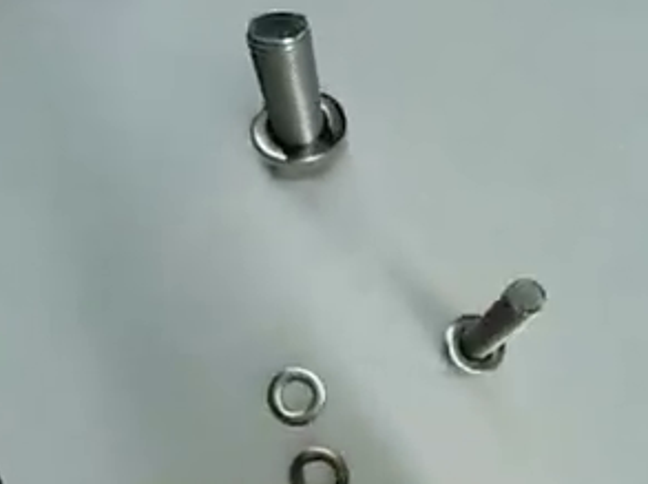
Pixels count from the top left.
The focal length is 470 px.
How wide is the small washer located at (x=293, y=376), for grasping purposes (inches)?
About 0.8in.
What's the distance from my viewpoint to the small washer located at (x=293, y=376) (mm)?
About 158mm.
